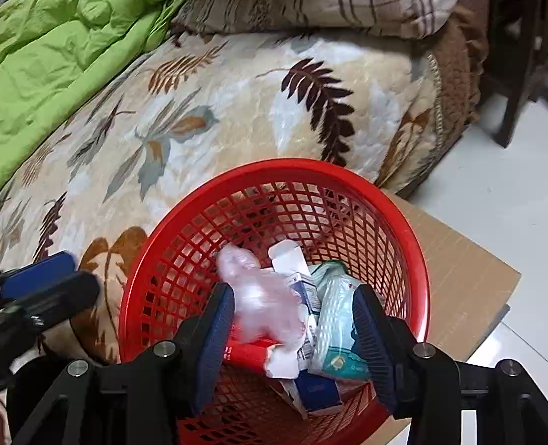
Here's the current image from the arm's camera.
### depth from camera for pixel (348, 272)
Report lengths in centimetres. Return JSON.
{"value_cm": 26.4}

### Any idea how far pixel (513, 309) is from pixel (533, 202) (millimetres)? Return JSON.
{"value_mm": 273}

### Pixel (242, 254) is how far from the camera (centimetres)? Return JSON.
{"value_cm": 26.1}

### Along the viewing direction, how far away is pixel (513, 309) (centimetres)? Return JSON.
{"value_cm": 43.5}

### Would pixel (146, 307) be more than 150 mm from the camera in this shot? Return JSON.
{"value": true}

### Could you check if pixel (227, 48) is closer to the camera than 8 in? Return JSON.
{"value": false}

